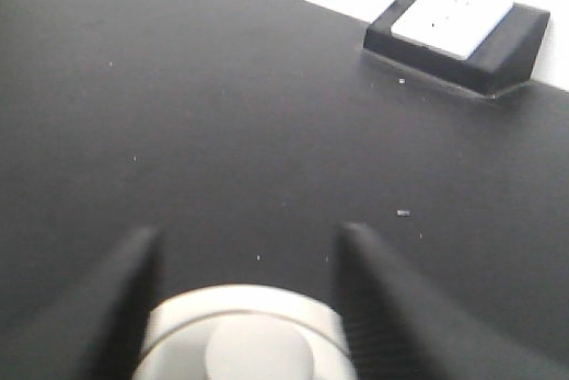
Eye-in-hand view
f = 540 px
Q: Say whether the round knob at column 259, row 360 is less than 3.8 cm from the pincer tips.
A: yes
